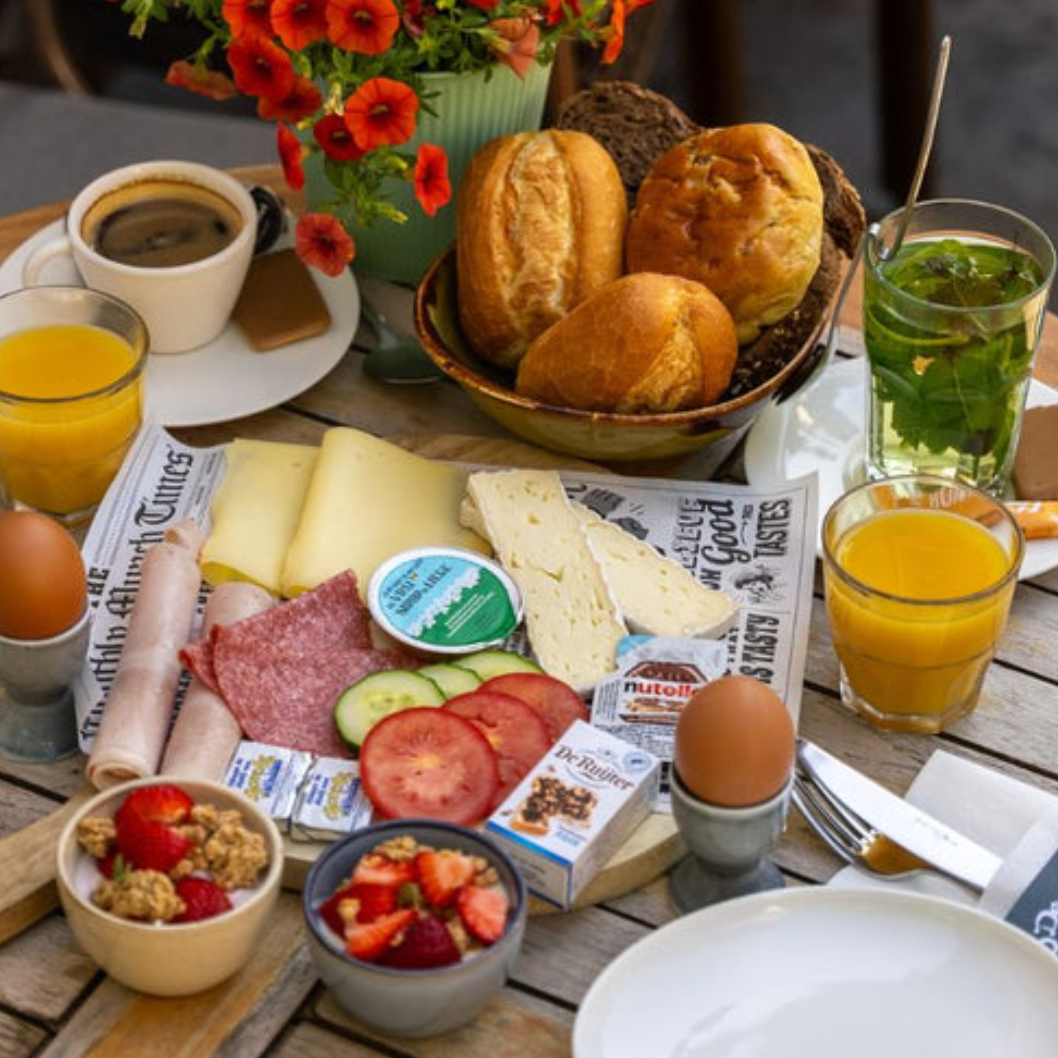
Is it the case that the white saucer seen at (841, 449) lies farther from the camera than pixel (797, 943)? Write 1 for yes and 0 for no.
1
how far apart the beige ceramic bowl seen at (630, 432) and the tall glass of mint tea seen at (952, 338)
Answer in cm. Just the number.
15
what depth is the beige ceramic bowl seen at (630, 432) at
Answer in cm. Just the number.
142
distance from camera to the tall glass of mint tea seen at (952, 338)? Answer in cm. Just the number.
140
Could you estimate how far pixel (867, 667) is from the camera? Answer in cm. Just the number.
135
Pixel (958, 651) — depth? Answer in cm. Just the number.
133
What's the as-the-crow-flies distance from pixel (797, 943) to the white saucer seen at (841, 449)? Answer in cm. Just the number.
31
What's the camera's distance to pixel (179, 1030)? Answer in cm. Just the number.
125
